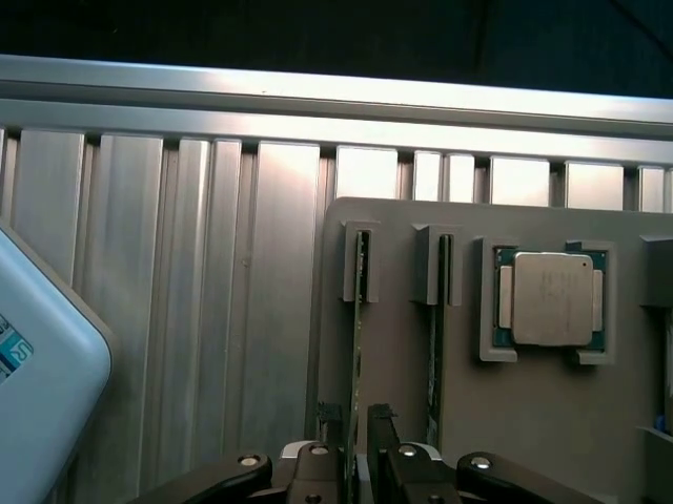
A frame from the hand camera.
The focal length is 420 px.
the depth at the square silver processor chip in centimeters? Number only. -> 18.8
How wide do my fingers need to spread to hold the square silver processor chip in centimeters? Number only. -> 3.7
